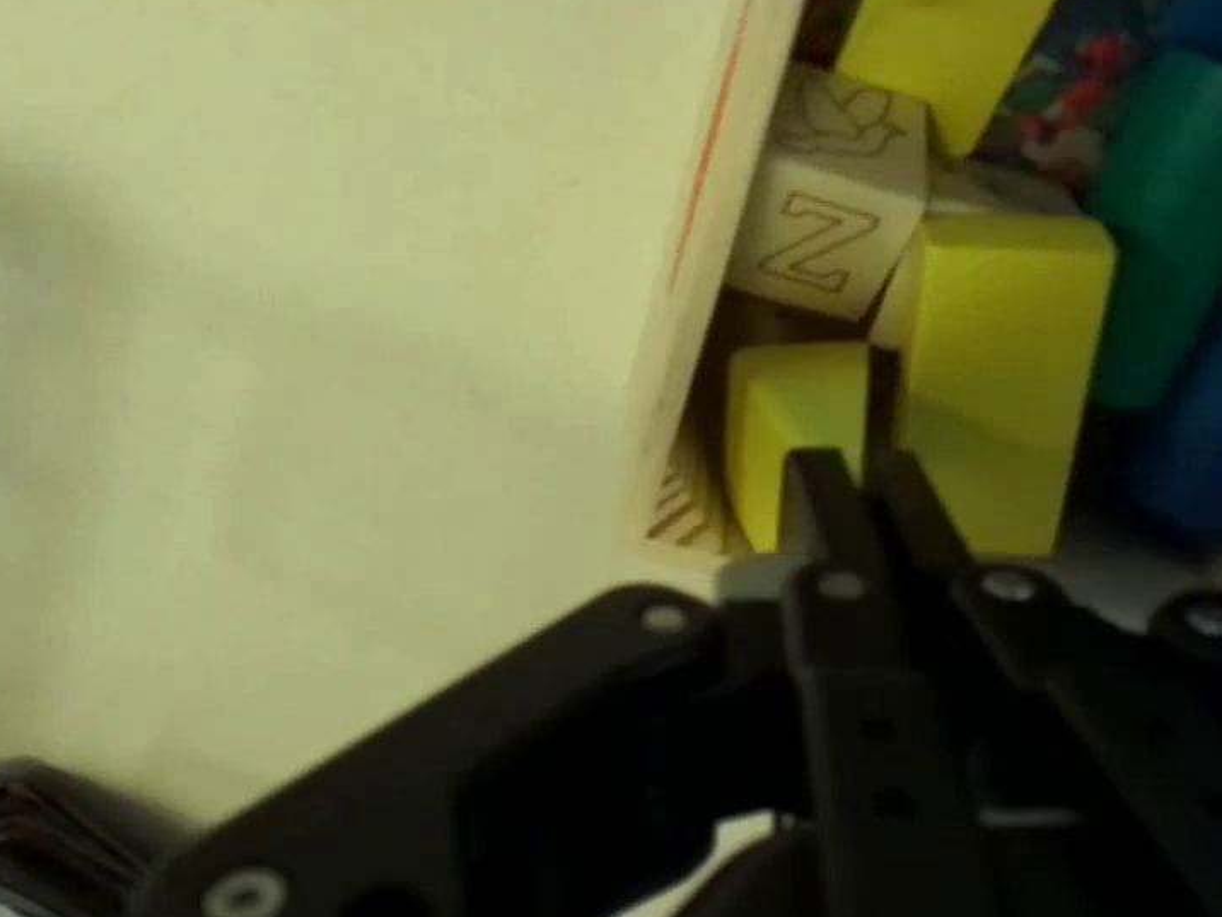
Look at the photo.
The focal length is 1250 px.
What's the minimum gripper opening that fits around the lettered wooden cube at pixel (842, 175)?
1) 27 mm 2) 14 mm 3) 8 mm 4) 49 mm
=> 1
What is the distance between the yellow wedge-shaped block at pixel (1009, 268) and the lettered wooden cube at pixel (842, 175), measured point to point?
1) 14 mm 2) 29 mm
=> 2
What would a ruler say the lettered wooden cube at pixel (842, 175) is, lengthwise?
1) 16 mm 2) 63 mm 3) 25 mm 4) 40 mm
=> 4
